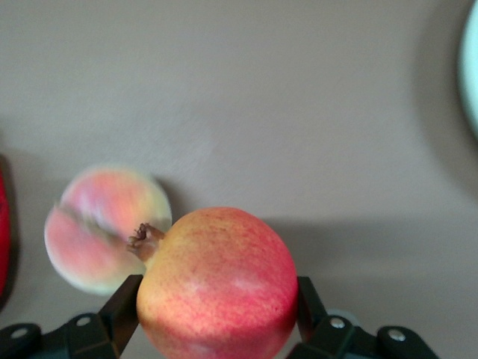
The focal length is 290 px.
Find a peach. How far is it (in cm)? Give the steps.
Location: (98, 228)
Edges: (71, 284), (137, 171)
Apparent size = sqrt((137 - 71)^2 + (284 - 171)^2) = 131 px
Actual size ≈ 7.7 cm
Distance = focal length * actual size / apparent size = 290 * 7.7 / 131 = 17.0 cm
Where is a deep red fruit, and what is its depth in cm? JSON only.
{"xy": [216, 284], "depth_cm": 11.4}
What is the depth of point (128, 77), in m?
0.239
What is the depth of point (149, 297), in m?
0.119
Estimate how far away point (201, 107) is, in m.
0.236
